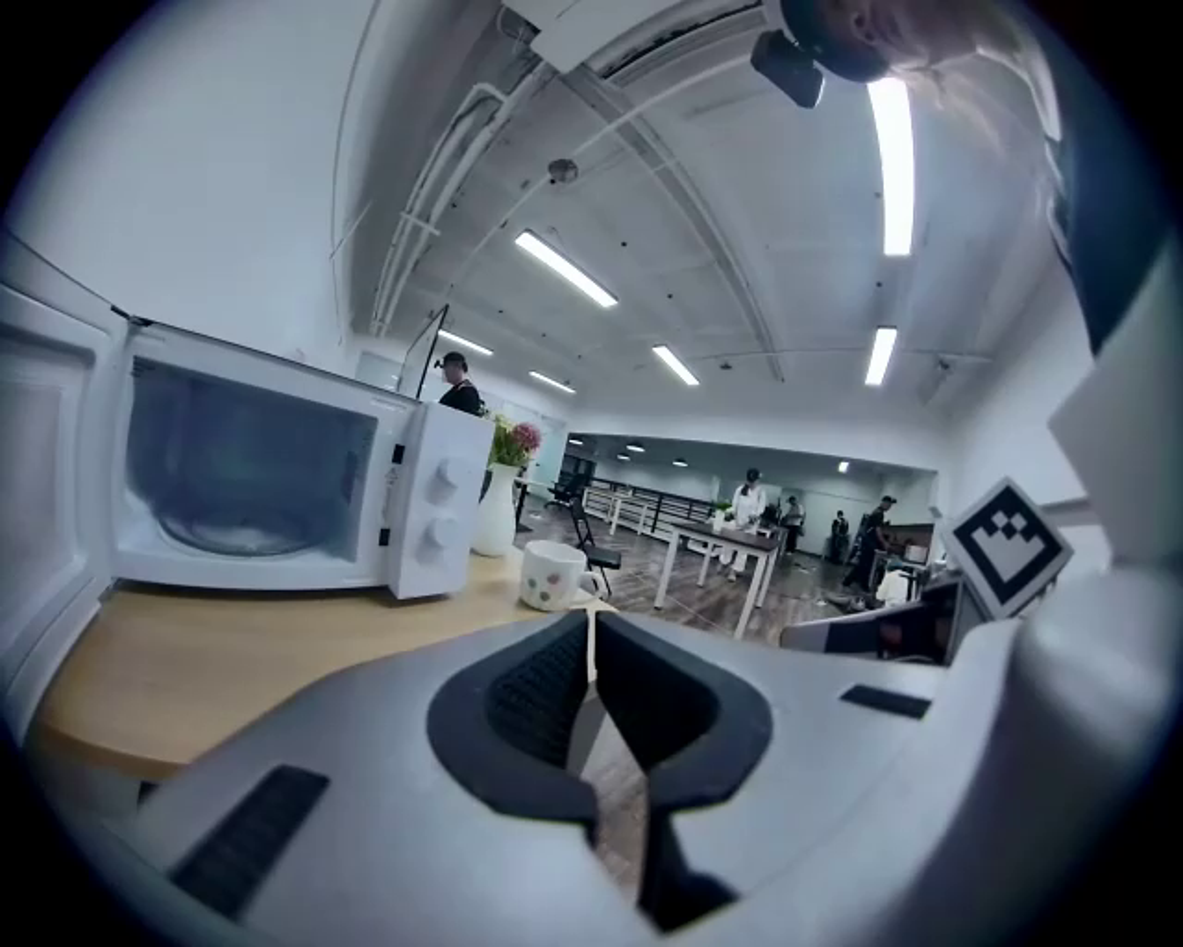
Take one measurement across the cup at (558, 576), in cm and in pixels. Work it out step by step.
Actual size ≈ 12.1 cm
Edges: (522, 576), (599, 576)
Apparent size = 599 − 522 = 77 px
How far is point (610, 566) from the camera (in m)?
2.01
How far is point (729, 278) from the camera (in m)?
2.53
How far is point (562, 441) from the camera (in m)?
5.67
